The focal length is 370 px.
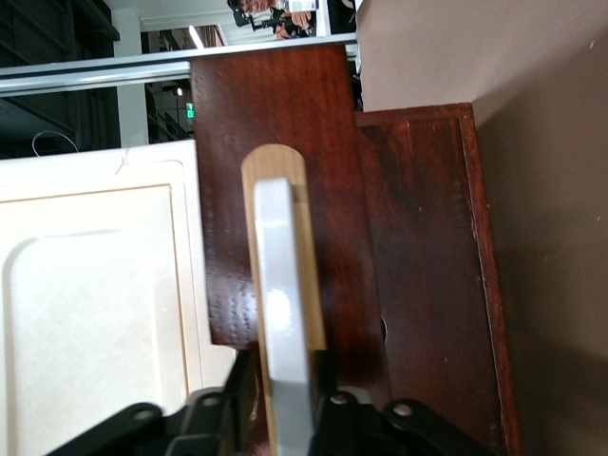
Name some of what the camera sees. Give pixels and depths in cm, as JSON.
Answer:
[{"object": "handle", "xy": [283, 314], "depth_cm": 13.3}]

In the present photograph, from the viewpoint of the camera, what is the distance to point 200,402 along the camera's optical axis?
0.114m

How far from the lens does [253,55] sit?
171mm

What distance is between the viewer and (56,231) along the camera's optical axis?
29.1 centimetres

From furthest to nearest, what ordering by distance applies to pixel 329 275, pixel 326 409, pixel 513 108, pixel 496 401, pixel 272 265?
pixel 496 401
pixel 513 108
pixel 329 275
pixel 272 265
pixel 326 409

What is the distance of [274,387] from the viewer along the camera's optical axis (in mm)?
133

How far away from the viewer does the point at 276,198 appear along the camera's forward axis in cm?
13.9

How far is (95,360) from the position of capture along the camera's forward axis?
0.941ft

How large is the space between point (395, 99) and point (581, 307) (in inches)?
14.19

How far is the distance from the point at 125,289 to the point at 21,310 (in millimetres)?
84

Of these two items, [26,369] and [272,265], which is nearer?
[272,265]

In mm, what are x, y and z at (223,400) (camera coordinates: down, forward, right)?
(53, 115, -26)

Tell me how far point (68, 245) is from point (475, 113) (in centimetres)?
33.0

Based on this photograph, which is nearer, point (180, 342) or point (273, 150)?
point (273, 150)

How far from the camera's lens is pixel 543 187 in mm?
205

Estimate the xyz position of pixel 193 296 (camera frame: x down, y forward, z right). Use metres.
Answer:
(0.050, 0.287, -0.088)

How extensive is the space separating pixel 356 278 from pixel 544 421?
18.0 cm

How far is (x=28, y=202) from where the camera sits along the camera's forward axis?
291mm
